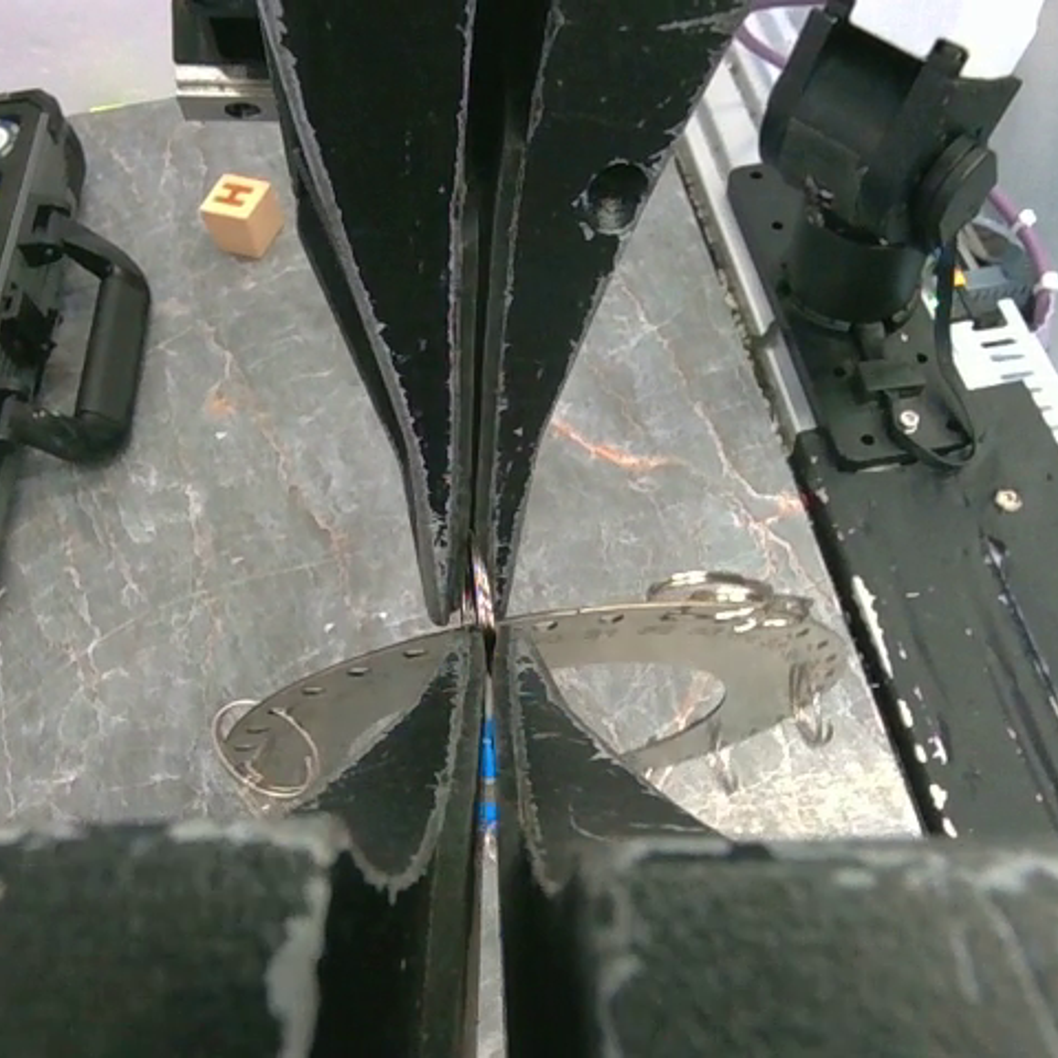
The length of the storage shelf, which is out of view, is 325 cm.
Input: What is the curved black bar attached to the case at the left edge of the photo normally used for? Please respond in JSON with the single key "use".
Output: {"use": "gripping and carrying the case"}
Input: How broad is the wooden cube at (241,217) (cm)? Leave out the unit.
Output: 4.2
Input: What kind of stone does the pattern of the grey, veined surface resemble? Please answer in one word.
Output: Marble
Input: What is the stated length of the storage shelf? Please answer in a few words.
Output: It is 325 cm.
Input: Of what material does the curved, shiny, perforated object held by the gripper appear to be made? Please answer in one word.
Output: Metal
